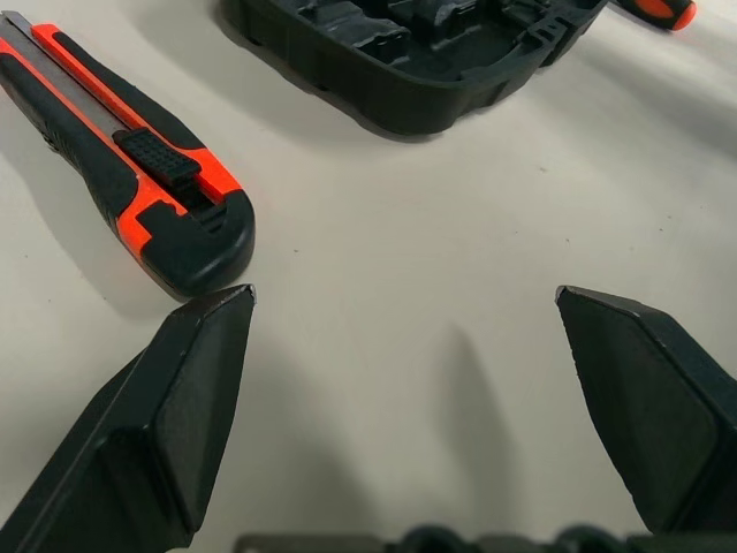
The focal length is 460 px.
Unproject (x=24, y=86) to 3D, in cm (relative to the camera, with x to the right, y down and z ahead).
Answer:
(-10.1, -5.6, 13.2)

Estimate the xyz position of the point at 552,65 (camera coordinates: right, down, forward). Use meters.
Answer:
(0.103, -0.119, 0.252)

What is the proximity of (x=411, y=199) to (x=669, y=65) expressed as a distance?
254 mm

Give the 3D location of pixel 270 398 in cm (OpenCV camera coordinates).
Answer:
(-2.4, 2.9, 10.9)

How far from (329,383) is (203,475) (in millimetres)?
47

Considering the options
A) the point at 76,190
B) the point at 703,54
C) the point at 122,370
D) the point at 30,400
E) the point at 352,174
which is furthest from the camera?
the point at 703,54

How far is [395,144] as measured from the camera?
177 millimetres

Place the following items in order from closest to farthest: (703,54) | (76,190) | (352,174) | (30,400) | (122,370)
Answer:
(122,370), (30,400), (76,190), (352,174), (703,54)

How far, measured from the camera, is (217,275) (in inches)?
4.46

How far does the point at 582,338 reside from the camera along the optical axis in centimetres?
9.3

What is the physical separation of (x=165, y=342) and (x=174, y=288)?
0.141ft

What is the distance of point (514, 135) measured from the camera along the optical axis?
0.663 feet

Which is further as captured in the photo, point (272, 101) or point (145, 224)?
point (272, 101)

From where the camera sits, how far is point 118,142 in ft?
0.411

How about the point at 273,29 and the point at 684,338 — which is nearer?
the point at 684,338

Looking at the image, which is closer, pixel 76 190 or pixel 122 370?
pixel 122 370

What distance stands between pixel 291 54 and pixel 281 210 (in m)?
0.073

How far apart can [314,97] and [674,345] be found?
153 mm

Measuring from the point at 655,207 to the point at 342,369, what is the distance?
164 millimetres

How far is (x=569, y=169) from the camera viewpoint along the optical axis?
197mm

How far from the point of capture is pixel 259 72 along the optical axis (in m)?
0.179

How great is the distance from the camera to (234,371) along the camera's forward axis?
3.50 inches

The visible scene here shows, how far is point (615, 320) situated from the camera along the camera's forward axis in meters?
0.081
